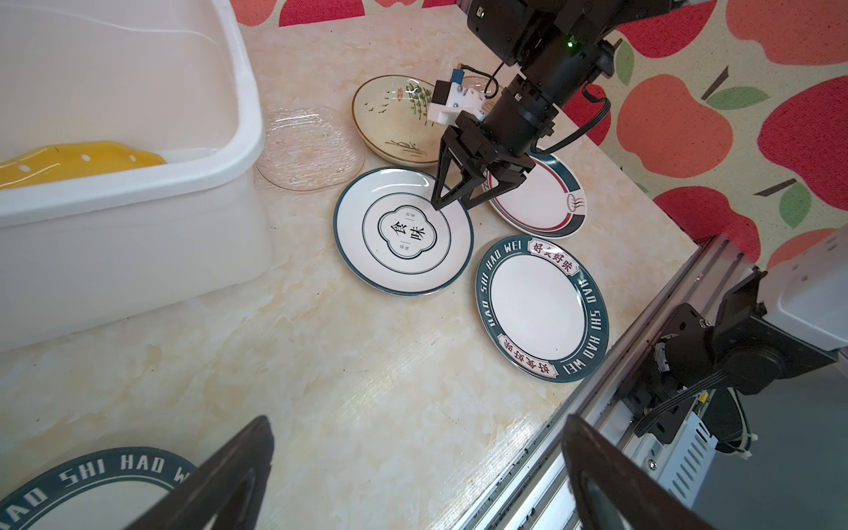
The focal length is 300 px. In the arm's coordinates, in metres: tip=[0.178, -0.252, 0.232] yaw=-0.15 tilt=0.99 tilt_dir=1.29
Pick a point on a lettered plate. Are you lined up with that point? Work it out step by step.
Lettered plate: at (542, 308)
Spot straight below the gripper: (368, 435)
Error right in the image ≈ 0.213 m
Error up in the image ≈ 0.133 m
Image right, in the arm's axes = (cos(yaw), sin(yaw)) = (cos(-0.15), sin(-0.15)) = (0.989, -0.149)
Image up, in the arm's axes = (-sin(yaw), cos(yaw)) = (0.149, 0.989)
Move = error right × image right + error up × image up = 0.213 × (0.989, -0.149) + 0.133 × (0.149, 0.989) = (0.230, 0.100) m
New position = tip + move = (0.178, -0.252) + (0.230, 0.100) = (0.408, -0.152) m
Distance to move = √(0.230² + 0.100²) = 0.251 m
Lined up (within 0.02 m)? 0.251 ≥ 0.02, so no
